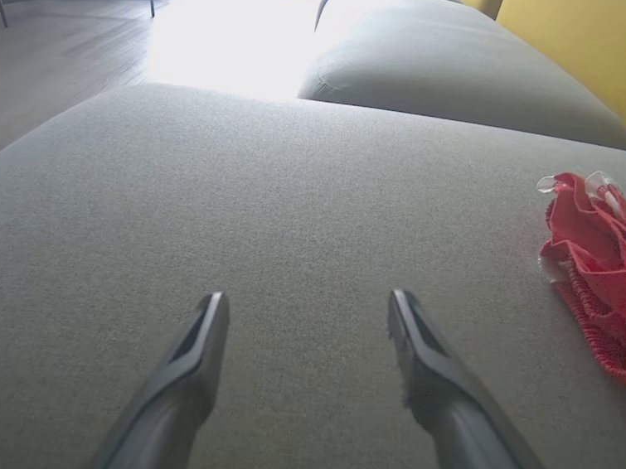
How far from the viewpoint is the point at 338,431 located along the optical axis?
0.594 feet

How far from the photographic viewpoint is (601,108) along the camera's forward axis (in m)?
0.68

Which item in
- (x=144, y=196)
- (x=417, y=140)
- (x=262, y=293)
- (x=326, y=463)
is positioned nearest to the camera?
(x=326, y=463)

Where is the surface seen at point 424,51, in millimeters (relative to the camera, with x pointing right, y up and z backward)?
(202, 334, -737)

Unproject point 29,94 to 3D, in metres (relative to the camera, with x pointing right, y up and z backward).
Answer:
(-0.863, 0.429, -1.188)

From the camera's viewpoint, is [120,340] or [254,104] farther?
[254,104]

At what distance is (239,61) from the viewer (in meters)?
1.63

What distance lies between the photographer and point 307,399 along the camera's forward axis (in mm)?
188

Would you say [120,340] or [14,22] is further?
[14,22]

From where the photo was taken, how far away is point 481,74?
67.9 cm

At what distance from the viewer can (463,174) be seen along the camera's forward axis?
351mm

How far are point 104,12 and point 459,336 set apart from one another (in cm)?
233.3

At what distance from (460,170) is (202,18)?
82.38 inches

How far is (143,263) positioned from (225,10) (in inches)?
93.52

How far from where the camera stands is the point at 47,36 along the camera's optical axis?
1.57m

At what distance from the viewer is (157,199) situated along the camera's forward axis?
0.931 feet

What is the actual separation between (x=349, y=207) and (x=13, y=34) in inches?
76.45

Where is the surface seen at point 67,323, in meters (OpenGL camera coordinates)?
(-0.127, -0.046, -0.203)

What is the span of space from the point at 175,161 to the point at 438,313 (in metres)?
0.23

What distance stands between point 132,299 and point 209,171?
0.13m

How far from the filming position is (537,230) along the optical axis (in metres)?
0.30

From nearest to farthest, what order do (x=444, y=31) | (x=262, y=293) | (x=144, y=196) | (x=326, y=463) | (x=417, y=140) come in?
(x=326, y=463) → (x=262, y=293) → (x=144, y=196) → (x=417, y=140) → (x=444, y=31)

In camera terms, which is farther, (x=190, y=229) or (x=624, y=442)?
(x=190, y=229)
